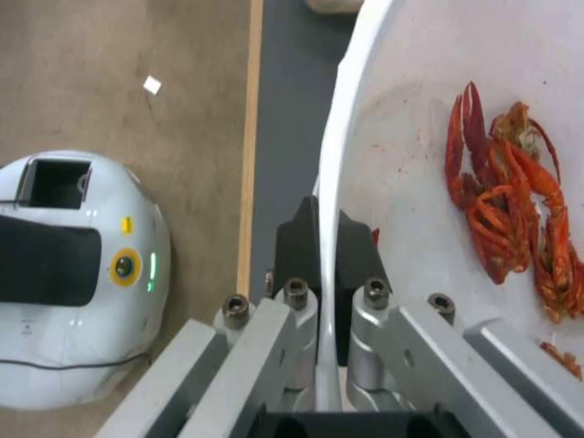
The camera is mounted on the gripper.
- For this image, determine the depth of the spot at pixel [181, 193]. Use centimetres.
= 115.1
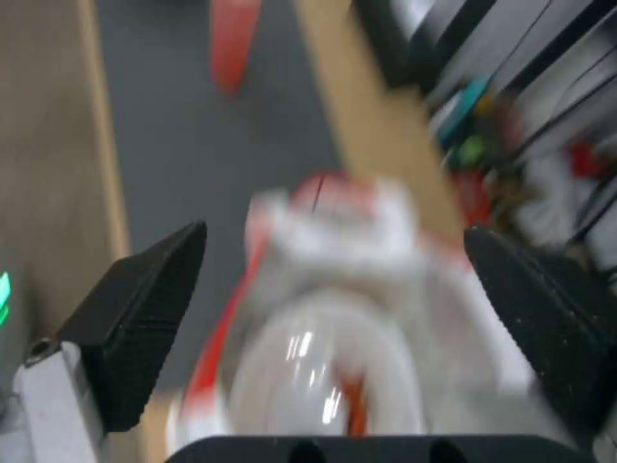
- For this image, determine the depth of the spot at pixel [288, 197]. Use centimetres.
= 55.2
